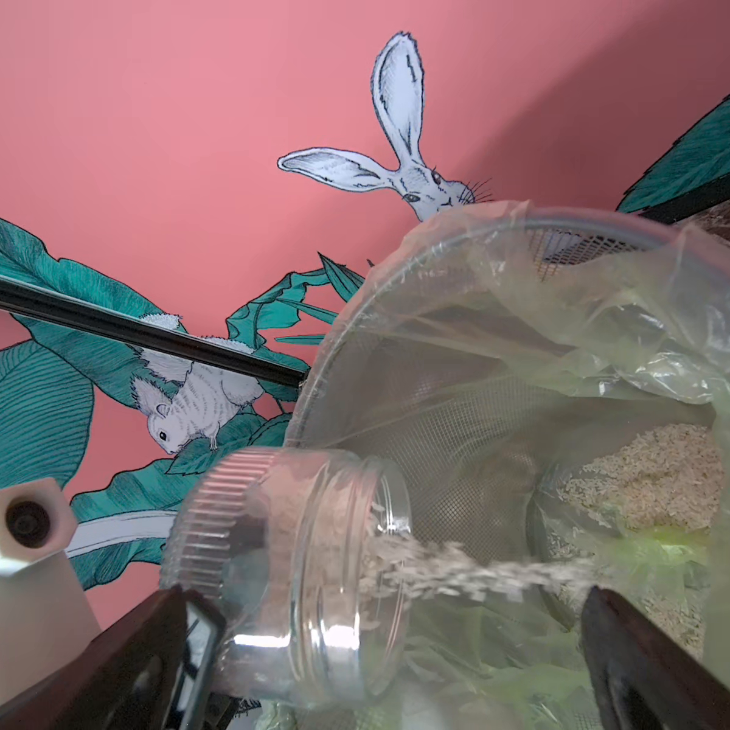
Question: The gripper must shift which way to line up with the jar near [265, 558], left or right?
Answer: left

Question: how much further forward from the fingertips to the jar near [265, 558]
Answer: about 24 millimeters

